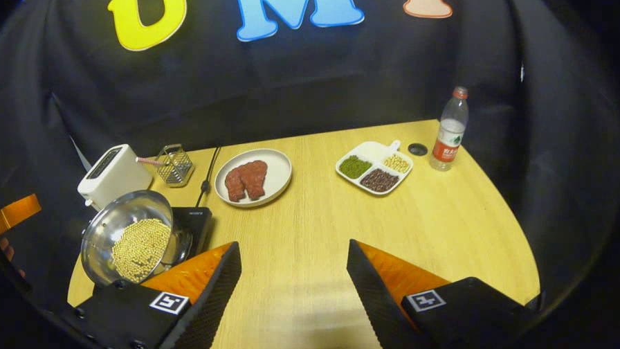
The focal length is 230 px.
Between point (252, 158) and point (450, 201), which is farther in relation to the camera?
point (252, 158)

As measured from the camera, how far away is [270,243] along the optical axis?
0.425 m

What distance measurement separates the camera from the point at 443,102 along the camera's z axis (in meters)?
0.641

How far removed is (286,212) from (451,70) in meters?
0.709

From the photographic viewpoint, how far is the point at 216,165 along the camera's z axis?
25.78 inches

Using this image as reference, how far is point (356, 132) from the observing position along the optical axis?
69.3cm

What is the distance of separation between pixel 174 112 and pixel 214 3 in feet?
1.393

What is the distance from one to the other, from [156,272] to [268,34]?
64.7cm

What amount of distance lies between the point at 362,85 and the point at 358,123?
0.481 feet

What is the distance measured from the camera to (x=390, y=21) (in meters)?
0.455

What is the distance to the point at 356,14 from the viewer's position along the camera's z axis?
17.47 inches

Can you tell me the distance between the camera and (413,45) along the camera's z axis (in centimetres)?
50.6

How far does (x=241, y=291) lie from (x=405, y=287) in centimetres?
35.6

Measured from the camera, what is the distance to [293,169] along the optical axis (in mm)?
595

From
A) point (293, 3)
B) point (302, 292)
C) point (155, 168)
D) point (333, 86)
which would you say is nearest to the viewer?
point (302, 292)

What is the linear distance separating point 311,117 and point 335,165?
0.223 m

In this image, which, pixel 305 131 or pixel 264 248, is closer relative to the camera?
pixel 264 248

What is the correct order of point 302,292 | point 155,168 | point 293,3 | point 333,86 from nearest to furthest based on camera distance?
1. point 302,292
2. point 293,3
3. point 333,86
4. point 155,168

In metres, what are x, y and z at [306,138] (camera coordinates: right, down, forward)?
(-0.012, -0.133, 0.711)

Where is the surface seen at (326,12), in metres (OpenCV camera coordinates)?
(0.054, -0.481, 0.440)

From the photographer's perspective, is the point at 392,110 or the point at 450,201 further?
the point at 392,110

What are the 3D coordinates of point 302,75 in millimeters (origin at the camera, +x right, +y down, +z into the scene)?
(-19, -319, 576)

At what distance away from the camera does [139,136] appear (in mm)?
633
